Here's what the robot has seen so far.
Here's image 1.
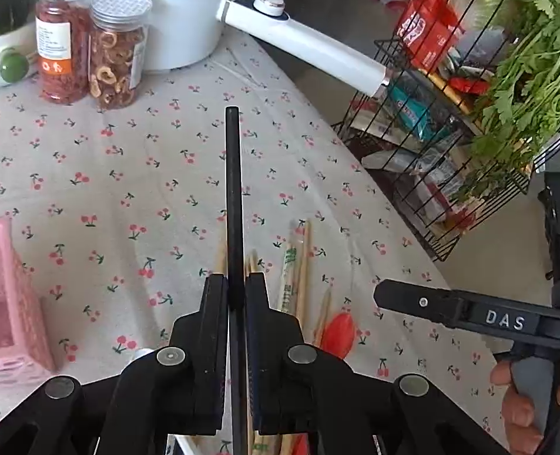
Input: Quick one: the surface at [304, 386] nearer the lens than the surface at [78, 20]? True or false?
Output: true
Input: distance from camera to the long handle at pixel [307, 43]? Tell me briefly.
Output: The depth is 14.4 in.
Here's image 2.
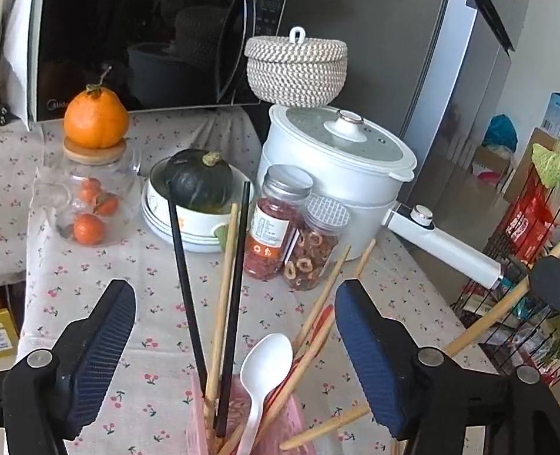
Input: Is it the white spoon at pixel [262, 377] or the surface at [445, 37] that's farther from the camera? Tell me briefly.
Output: It's the surface at [445, 37].
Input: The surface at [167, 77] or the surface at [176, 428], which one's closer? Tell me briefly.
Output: The closer one is the surface at [176, 428].
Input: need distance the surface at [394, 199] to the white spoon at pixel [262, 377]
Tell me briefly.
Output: Roughly 14.4 in in a straight line.
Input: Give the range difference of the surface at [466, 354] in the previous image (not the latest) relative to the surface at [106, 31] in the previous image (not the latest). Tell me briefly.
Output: The surface at [466, 354] in the previous image (not the latest) sits 2.7 in further back.
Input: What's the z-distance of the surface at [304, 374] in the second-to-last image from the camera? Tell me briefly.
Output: Close to 2.7 in.
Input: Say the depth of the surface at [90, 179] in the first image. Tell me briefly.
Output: Its depth is about 11.4 in.
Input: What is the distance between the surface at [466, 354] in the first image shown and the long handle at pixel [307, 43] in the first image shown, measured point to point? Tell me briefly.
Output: About 14.9 in, straight-line.
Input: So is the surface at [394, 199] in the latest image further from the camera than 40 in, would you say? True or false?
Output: false
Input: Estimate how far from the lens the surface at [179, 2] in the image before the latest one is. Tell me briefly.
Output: The depth is 12.1 in.
